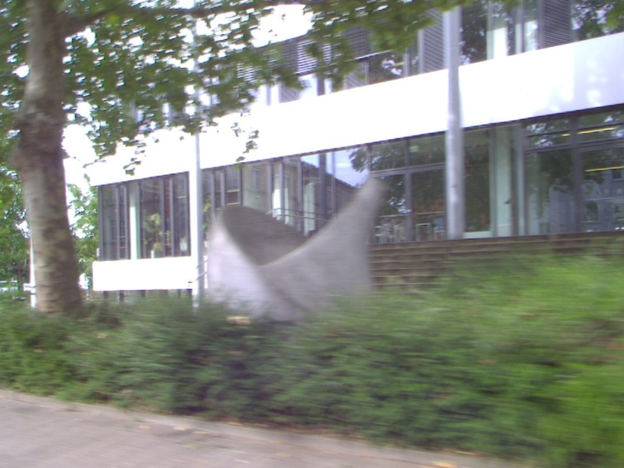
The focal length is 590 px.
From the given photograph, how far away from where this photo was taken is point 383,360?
440 centimetres

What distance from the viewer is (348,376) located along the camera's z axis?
467 cm

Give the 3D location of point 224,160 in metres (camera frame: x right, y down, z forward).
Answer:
(-3.19, -2.51, 21.38)

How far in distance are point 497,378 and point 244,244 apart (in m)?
3.44

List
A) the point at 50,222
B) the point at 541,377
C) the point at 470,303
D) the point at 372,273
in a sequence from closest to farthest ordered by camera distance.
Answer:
1. the point at 541,377
2. the point at 470,303
3. the point at 372,273
4. the point at 50,222

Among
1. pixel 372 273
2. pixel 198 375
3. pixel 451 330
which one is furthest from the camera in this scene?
pixel 372 273

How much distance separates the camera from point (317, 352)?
4.64m

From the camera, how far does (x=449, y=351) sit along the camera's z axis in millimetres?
4301

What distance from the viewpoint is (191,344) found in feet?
17.3

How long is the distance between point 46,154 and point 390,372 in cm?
519

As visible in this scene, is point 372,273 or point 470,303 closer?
point 470,303

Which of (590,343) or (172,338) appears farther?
(172,338)

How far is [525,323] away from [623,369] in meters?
0.65

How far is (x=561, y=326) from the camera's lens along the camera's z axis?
415cm

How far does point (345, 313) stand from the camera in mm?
5032

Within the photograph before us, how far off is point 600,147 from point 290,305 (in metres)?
13.0

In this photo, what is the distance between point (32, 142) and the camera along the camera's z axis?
7.14m

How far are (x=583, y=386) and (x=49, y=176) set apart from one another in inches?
249

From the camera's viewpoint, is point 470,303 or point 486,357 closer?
point 486,357

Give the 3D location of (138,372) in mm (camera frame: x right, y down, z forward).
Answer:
(-1783, 1360, 5871)

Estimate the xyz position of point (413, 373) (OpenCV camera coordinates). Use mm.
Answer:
(745, 990, 4353)

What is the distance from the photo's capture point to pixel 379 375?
4.42 metres

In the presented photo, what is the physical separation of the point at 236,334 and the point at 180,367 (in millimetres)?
753
